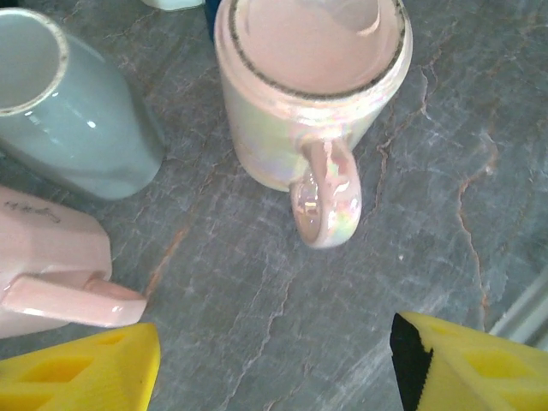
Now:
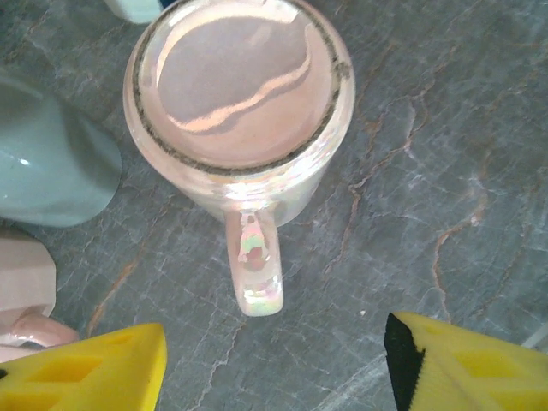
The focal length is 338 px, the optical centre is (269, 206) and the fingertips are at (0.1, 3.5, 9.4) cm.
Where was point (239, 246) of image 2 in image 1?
[326, 169]
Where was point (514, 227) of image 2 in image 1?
[523, 173]
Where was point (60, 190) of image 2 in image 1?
[124, 154]
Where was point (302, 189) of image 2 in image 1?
[365, 125]
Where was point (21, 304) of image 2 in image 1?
[89, 267]
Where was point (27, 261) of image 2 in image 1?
[88, 227]
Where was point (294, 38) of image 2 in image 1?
out of view
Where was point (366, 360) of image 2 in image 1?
[409, 299]
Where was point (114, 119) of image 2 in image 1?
[153, 98]
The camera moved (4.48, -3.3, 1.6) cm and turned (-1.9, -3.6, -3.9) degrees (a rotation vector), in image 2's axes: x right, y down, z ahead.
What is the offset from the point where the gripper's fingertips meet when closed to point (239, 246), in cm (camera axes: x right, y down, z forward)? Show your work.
Same point in image 1: (326, 169)
Lens distortion: small
With the camera's turn undone = (326, 169) rotated by (1.9, 3.6, 3.9) degrees = (351, 162)
Shift in x = 351 - 239 = 112 px
Pixels from centre = 351 - 269 = 82 px
Depth = (focal length * move right - pixels from centre * move ahead) / shift = (338 * 4.48 - 82 * 1.6) / 112 = (1514.24 - 131.2) / 112 = 1383.04 / 112 = 12.3 cm
Right of the camera = (x - centre x) * depth / focal length = (239 - 269) * 12.3 / 338 = -1.1 cm
Down from the camera = (y - centre y) * depth / focal length = (246 - 206) * 12.3 / 338 = 1.5 cm
Offset = (right, down, depth) - fingertips = (-1.1, 1.5, 12.3) - (0.1, 3.5, 9.4) = (-1.2, -2.0, 2.9) cm
Is that point where the fingertips would close? no
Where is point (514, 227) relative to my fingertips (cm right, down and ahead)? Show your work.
Same point in image 1: (523, 173)
Lens distortion: small
With the camera's turn undone = (523, 173) rotated by (1.9, 3.6, 3.9) degrees = (561, 179)
Shift in y = 179 - 227 = -48 px
Pixels from centre = 179 - 206 = -27 px
Depth = (focal length * move down - pixels from centre * move ahead) / shift = (338 * (-3.3) - (-27) * 1.6) / (-48) = (-1115.4 - (-43.2)) / (-48) = -1072.2 / (-48) = 22.3 cm
Right of the camera ≈ 16.4 cm
Down from the camera ≈ 1.4 cm
Offset = (right, down, depth) - fingertips = (16.4, 1.4, 22.3) - (0.1, 3.5, 9.4) = (16.3, -2.1, 12.9) cm
Is that point where the fingertips would close? no
